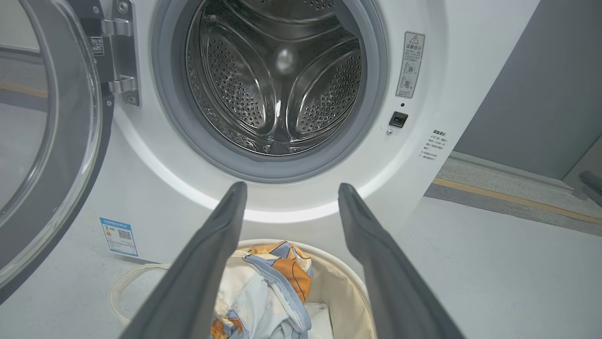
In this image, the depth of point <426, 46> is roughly 29.8 centimeters.
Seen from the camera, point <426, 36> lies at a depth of 29.1 centimeters.
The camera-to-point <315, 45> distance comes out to 59.3 centimeters.
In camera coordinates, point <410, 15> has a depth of 28.0 centimeters.
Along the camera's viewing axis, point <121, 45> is 30.0 centimeters out.
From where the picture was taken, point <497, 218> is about 111.6 centimeters away.
